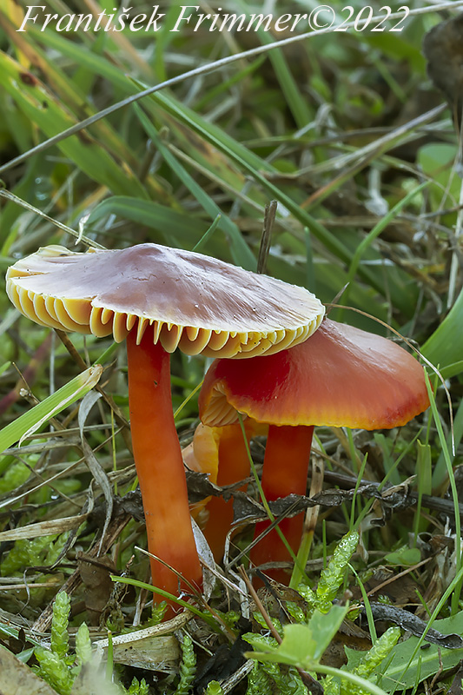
The camera sees the broad green leaf seen at (303, 640) at a depth of 108 mm.
The estimated depth of the orange mushroom stem seen at (161, 465) from the camera is 142 mm.
Of the red mushroom seen at (153, 333) and the surface at (446, 354), the lower depth value goes to the red mushroom seen at (153, 333).
The nearer to the camera, of the surface at (202, 438) and the surface at (318, 413), is the surface at (318, 413).
